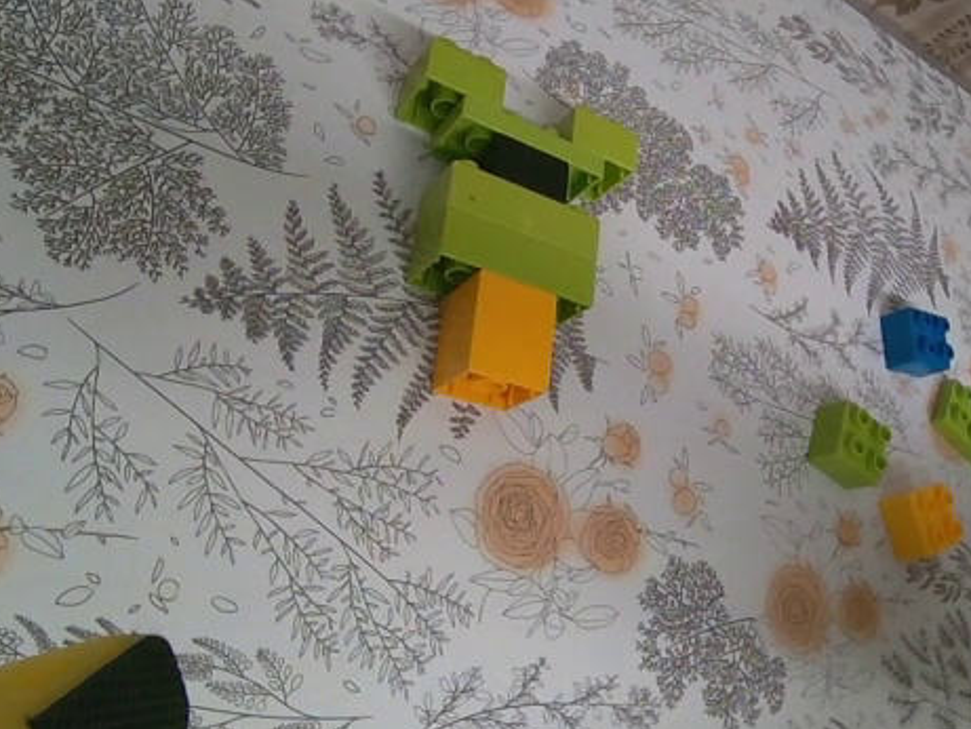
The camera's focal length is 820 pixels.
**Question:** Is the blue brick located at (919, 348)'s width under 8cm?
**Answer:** yes

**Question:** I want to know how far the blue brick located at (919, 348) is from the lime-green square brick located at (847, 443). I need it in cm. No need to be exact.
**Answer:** 9cm

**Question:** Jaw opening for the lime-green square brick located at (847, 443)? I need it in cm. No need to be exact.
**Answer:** 4cm

